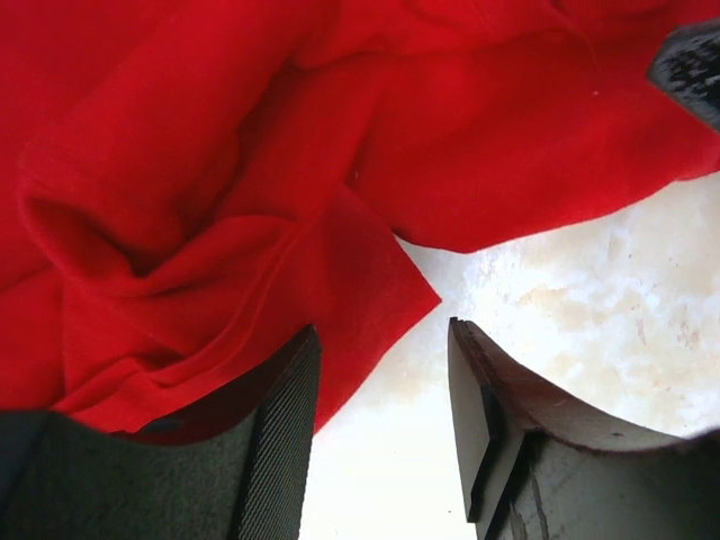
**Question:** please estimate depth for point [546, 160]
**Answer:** 15.3 centimeters

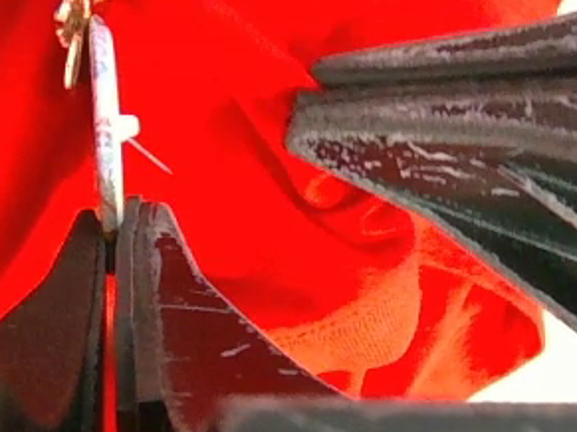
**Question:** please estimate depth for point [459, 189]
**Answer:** 15.3 centimeters

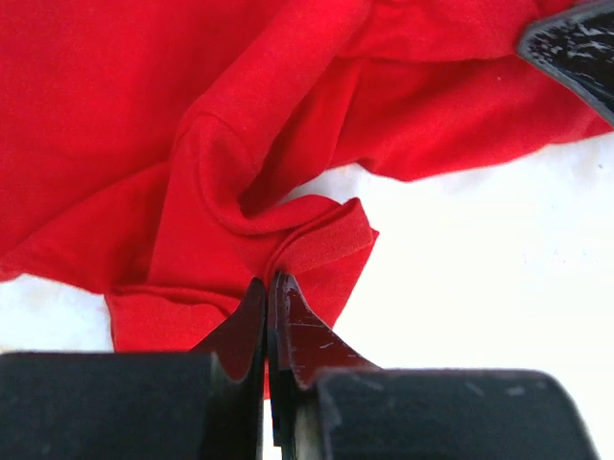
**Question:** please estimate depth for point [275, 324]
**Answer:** 9.8 centimeters

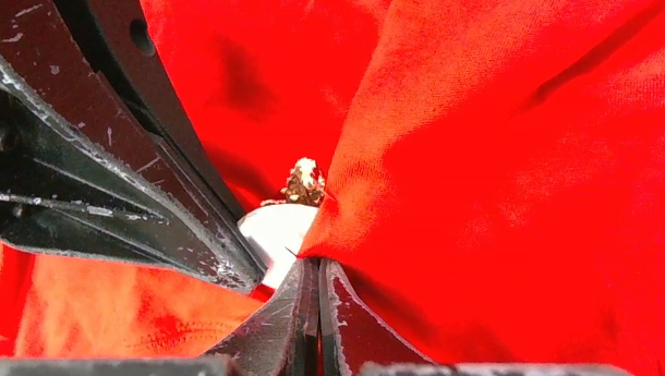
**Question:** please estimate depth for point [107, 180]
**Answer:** 12.7 centimeters

